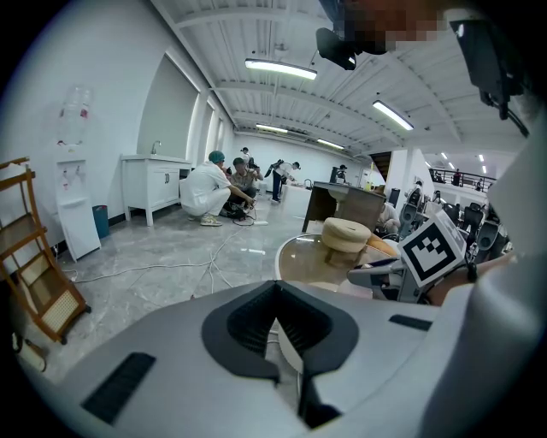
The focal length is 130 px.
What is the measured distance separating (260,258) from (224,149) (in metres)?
4.517

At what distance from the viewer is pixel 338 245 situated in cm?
47.4

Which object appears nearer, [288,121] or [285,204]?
[285,204]

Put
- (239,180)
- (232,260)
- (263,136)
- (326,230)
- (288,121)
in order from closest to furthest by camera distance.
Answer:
1. (326,230)
2. (232,260)
3. (239,180)
4. (288,121)
5. (263,136)

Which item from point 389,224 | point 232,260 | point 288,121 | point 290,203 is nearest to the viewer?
point 232,260

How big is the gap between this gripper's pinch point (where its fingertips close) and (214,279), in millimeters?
829

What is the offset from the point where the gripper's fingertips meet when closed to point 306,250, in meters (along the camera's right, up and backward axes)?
(0.130, -0.082, -0.409)

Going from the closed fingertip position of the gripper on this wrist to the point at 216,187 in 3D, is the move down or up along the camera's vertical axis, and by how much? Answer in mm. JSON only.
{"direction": "up", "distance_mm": 426}

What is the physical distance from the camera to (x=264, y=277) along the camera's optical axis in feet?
2.843

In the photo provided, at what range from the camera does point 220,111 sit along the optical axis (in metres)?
3.168

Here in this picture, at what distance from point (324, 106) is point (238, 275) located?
369.8 centimetres

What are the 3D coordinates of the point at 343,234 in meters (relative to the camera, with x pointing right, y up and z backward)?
(0.268, -0.066, -0.458)

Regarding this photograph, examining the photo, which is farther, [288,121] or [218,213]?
[288,121]

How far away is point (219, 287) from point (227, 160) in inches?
196.66

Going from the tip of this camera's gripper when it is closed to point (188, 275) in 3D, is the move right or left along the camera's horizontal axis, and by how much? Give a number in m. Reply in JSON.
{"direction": "left", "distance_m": 0.564}

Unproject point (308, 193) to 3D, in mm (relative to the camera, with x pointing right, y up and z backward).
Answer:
(764, 525, -2749)

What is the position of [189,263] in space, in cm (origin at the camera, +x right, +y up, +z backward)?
(-61.5, -34.0, -82.5)

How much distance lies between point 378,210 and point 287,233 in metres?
1.089

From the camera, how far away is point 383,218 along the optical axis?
1581 millimetres

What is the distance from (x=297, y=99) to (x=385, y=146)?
3.360 meters

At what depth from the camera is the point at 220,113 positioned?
3263 mm

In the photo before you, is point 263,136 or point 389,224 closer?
point 389,224

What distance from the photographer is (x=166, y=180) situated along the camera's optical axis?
51.94 inches

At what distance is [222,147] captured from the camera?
404.0 cm

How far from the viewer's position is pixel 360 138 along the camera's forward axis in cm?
375.4

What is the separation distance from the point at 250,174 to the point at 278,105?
274.0 cm

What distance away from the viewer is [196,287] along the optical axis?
2.156 feet
